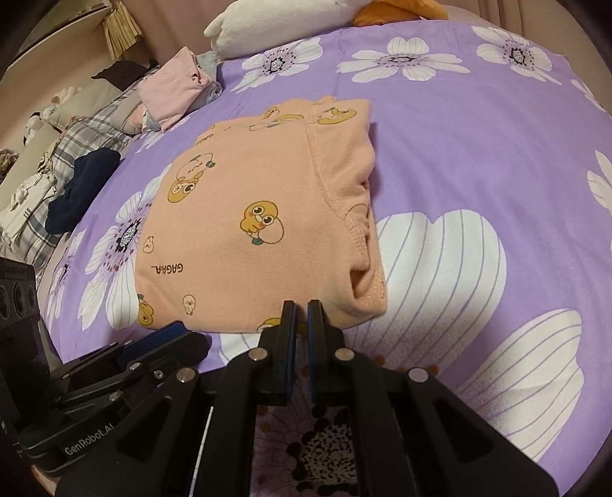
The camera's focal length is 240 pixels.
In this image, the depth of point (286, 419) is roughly 8 cm.
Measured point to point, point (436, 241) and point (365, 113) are 11 cm apart.
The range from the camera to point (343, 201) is 13 cm.
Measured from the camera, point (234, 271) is 13 cm away.
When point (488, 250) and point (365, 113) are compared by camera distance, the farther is point (365, 113).
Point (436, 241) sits 11 cm from the camera.
